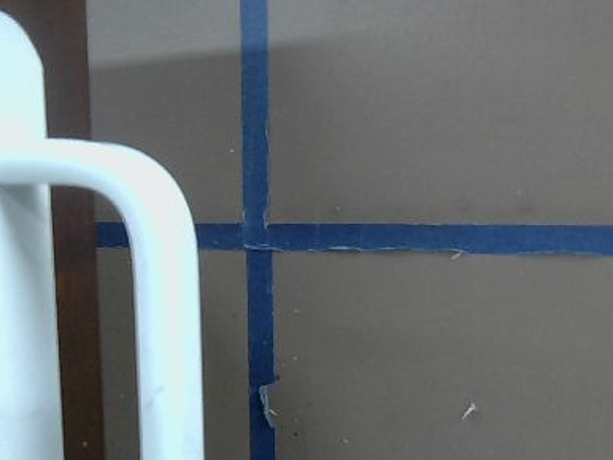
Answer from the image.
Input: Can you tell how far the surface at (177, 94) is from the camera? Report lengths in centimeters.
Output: 26.8 centimeters.
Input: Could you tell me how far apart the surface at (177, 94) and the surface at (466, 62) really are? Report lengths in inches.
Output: 4.0 inches.
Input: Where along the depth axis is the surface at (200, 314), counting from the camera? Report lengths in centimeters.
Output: 27.2 centimeters.
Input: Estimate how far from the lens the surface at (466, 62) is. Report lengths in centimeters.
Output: 24.4 centimeters.
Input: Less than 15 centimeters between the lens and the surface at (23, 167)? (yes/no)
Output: Yes.
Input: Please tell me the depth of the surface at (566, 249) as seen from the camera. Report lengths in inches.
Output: 9.5 inches.
